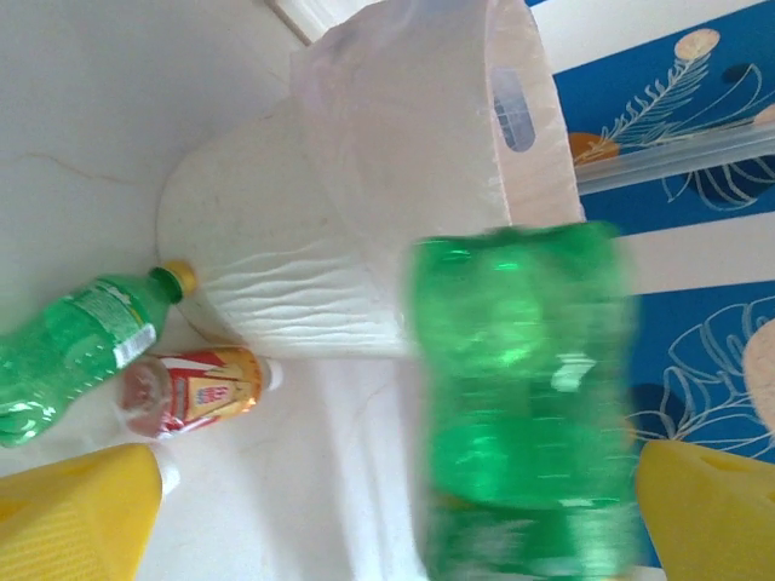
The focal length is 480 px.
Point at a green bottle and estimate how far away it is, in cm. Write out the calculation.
Position in the image: (92, 332)
Opposite edges: (53, 302), (111, 376)
Apparent span = √((111 - 53)² + (376 - 302)²) = 94 px
True span ≈ 5.6 cm
Distance from the camera = focal length · true span / apparent span = 480 · 5.6 / 94 = 28.6 cm
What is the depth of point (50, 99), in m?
0.337
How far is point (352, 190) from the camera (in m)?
0.273
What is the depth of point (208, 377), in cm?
35.3
